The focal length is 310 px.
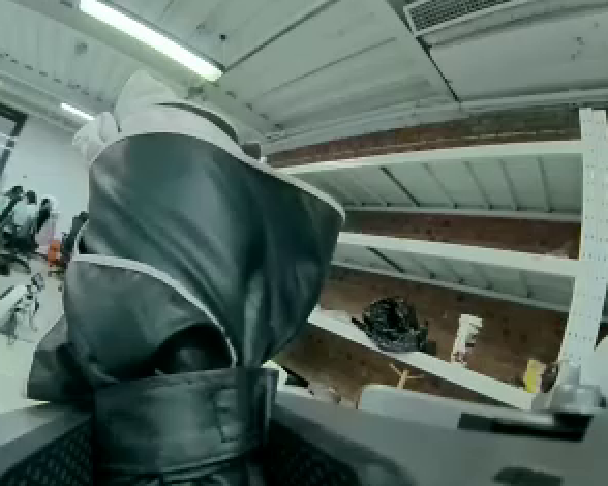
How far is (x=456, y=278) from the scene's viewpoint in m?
1.752

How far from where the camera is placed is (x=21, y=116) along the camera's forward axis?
9.812 feet

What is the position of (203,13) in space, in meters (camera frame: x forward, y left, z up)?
(2.100, 0.641, 1.845)

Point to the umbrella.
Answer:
(197, 336)

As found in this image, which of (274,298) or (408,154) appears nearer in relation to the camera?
(274,298)

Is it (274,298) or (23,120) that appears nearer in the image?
(274,298)

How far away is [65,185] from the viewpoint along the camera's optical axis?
3528mm

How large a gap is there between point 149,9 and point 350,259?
252.7cm

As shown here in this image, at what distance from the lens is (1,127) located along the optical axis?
2826 millimetres

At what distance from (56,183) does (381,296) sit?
14.136 feet

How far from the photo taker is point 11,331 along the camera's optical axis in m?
1.509

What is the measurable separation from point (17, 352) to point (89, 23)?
2.956 meters

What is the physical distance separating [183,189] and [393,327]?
1397 mm

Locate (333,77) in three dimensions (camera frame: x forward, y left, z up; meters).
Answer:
(2.666, -0.329, 1.404)

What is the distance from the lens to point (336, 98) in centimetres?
294.2

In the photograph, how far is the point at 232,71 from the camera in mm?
2797

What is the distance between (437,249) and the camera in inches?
51.85

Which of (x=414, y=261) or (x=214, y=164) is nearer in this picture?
(x=214, y=164)
